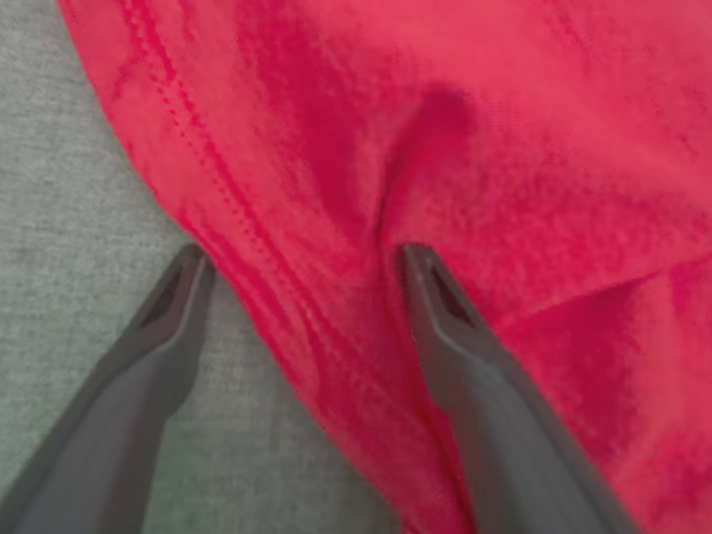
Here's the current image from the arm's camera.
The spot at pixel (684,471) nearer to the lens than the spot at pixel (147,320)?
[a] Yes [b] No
[b] No
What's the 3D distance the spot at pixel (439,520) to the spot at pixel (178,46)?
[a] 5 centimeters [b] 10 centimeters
[b] 10 centimeters
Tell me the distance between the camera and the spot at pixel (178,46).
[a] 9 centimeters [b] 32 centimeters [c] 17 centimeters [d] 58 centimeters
[a] 9 centimeters
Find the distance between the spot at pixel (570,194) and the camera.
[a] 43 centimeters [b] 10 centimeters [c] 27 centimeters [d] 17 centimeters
[b] 10 centimeters
